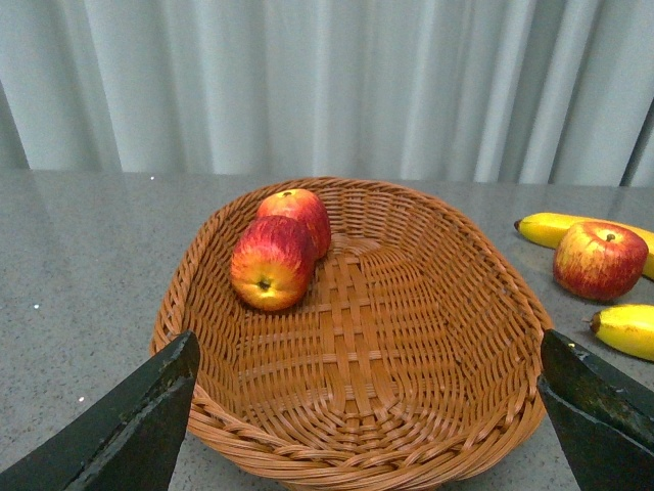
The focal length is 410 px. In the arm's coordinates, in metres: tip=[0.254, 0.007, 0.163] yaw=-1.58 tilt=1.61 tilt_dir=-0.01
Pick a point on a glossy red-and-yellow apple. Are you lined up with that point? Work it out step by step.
Glossy red-and-yellow apple: pixel (273, 256)
Where the gripper would land if lowered vertically: below the picture
Offset right in the picture ≈ -0.046 m
Offset up in the picture ≈ 0.184 m
Picture right, in the arm's axes = (cos(yaw), sin(yaw)) = (cos(-1.58), sin(-1.58)) = (-0.009, -1.000)
Picture up, in the arm's axes = (-sin(yaw), cos(yaw)) = (1.000, -0.009)
Move = offset right × picture right + offset up × picture up = -0.046 × (-0.009, -1.000) + 0.184 × (1.000, -0.009) = (0.184, 0.044) m
Goal = tip + move = (0.254, 0.007) + (0.184, 0.044) = (0.438, 0.051) m
Length of the move = √(0.184² + 0.044²) = 0.189 m
Lined up (within 0.02 m)? 0.189 ≥ 0.02, so no
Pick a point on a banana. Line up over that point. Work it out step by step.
Banana: pixel (625, 326)
Where the gripper would land if lowered vertically: below the picture
Offset right in the picture ≈ 0.220 m
Offset up in the picture ≈ 0.164 m
Picture right, in the arm's axes = (cos(yaw), sin(yaw)) = (cos(-1.58), sin(-1.58)) = (-0.009, -1.000)
Picture up, in the arm's axes = (-sin(yaw), cos(yaw)) = (1.000, -0.009)
Move = offset right × picture right + offset up × picture up = 0.220 × (-0.009, -1.000) + 0.164 × (1.000, -0.009) = (0.162, -0.221) m
Goal = tip + move = (0.254, 0.007) + (0.162, -0.221) = (0.416, -0.214) m
Length of the move = √(0.162² + (-0.221)²) = 0.274 m
Lined up before moving (within 0.02 m)? 0.274 ≥ 0.02, so no
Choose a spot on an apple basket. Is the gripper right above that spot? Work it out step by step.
Apple basket: pixel (391, 381)
Where the gripper would land if lowered vertically: below the picture
Offset right in the picture ≈ 0.039 m
Offset up in the picture ≈ 0.122 m
Picture right, in the arm's axes = (cos(yaw), sin(yaw)) = (cos(-1.58), sin(-1.58)) = (-0.009, -1.000)
Picture up, in the arm's axes = (-sin(yaw), cos(yaw)) = (1.000, -0.009)
Move = offset right × picture right + offset up × picture up = 0.039 × (-0.009, -1.000) + 0.122 × (1.000, -0.009) = (0.122, -0.040) m
Goal = tip + move = (0.254, 0.007) + (0.122, -0.040) = (0.376, -0.033) m
Length of the move = √(0.122² + (-0.040)²) = 0.128 m
Lined up (within 0.02 m)? 0.128 ≥ 0.02, so no
